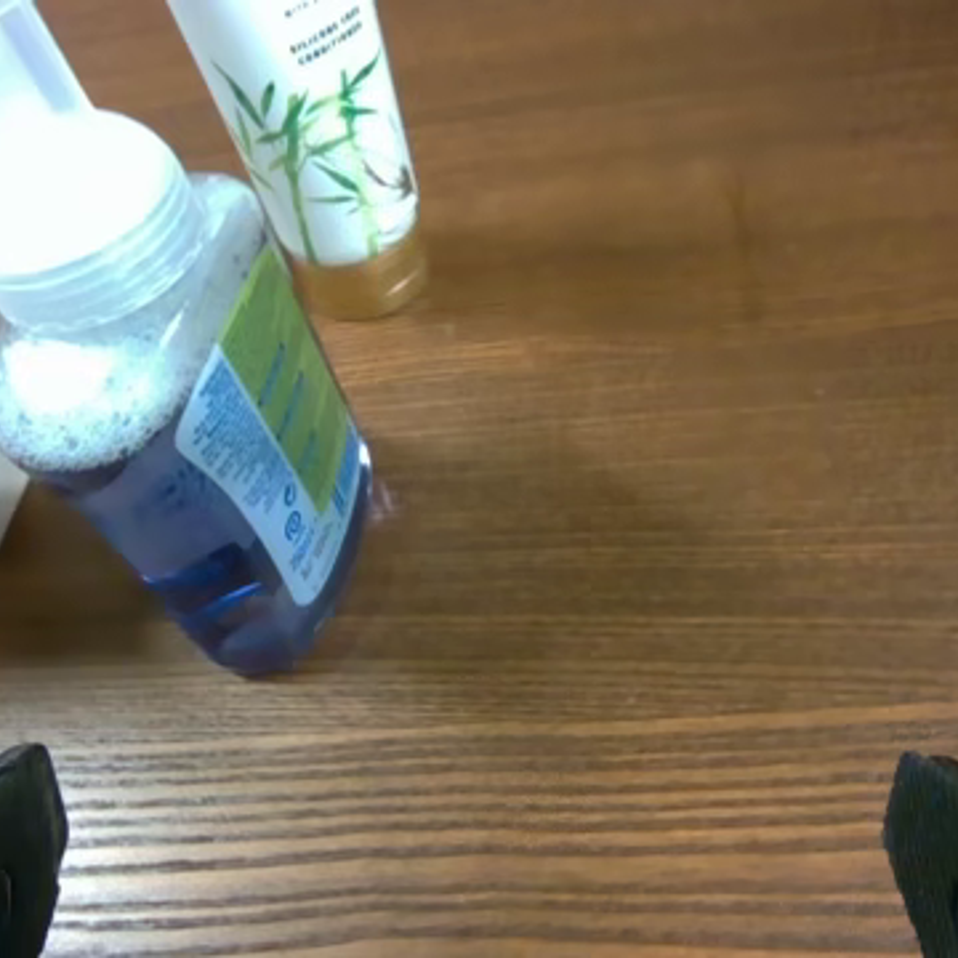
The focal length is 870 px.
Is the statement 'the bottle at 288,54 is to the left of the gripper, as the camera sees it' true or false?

true

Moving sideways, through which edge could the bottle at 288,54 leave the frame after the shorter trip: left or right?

left

